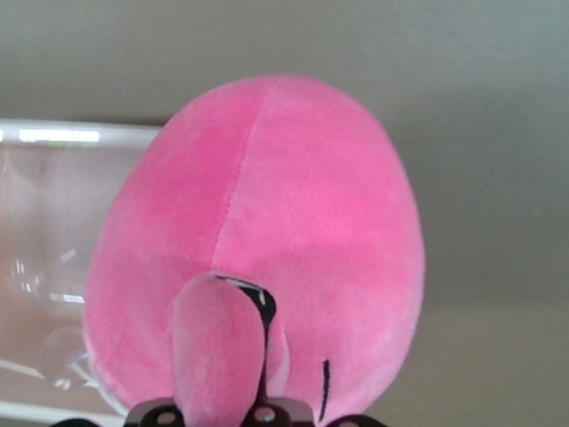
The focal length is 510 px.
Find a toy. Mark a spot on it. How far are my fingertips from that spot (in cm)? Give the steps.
Where the fingertips would meet: at (227, 375), depth ≈ 16.4 cm
Toy: at (268, 197), depth ≈ 19.4 cm
Forward = object depth - fingertip depth = 19.4 - 16.4 = 3.0 cm
Right of the fingertips ≈ 1.3 cm
Down from the fingertips ≈ -5.7 cm
Distance = √(forward² + right² + down²) = √(3.0² + 1.3² + (-5.7)²) = 6.6 cm
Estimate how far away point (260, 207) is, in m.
0.192
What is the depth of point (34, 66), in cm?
49.0
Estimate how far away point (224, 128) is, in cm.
21.1
